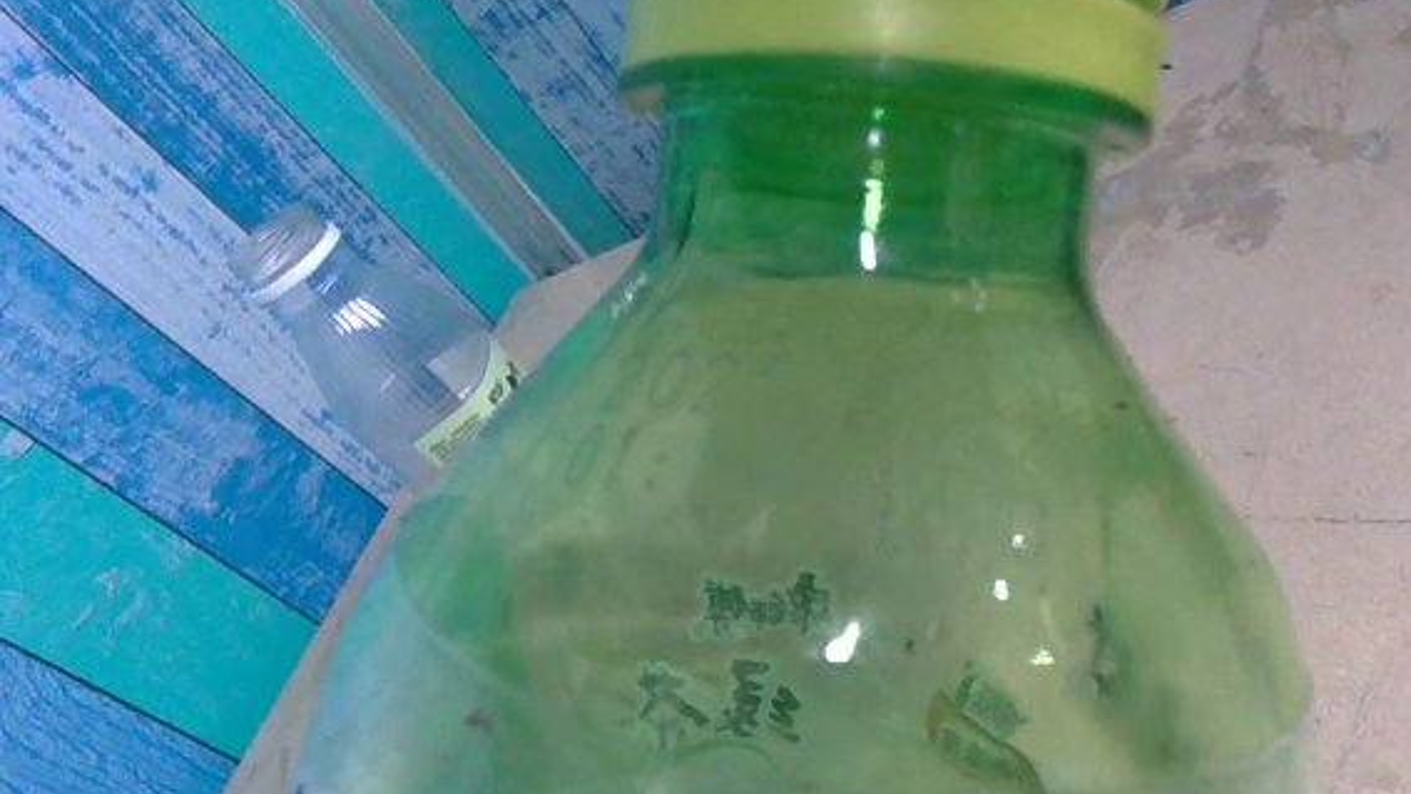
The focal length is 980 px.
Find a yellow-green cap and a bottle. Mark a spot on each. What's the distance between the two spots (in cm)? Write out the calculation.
Yellow-green cap: pixel (999, 31), depth ~ 6.3 cm
Bottle: pixel (411, 372), depth ~ 36.2 cm
Difference in the image plane ~ 16.1 cm
Depth difference = 36.2 - 6.3 = 29.9 cm
Total distance = sqrt(difference in the image plane**2 + depth difference**2) = sqrt(16.1**2 + 29.9**2) = 34.0 cm
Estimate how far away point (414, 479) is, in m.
0.395
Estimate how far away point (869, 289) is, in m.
0.071
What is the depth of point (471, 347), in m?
0.379
